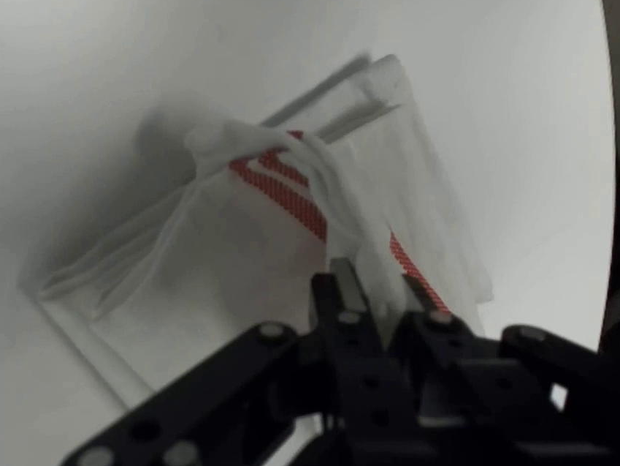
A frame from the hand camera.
Depth reading at the towel at 210,273? Give it in centimeters. Answer in JSON.
=> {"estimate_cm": 21.0}
What's the distance to the spot at 395,306 from the camera position? Give it in centimeters. Answer in JSON.
=> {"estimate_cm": 14.6}
What is the true 3D distance from the spot at 552,348 to the towel at 210,273? Give it in centimeters. Answer in JSON.
=> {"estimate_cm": 12.8}
For this image, is the camera closer to the spot at 115,111 or not, when compared with the spot at 552,348? Answer in JSON.
=> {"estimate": false}
Can you tell me whether the spot at 90,132 or the spot at 564,363 is closer to the camera? Answer in JSON.
=> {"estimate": "spot at 564,363"}
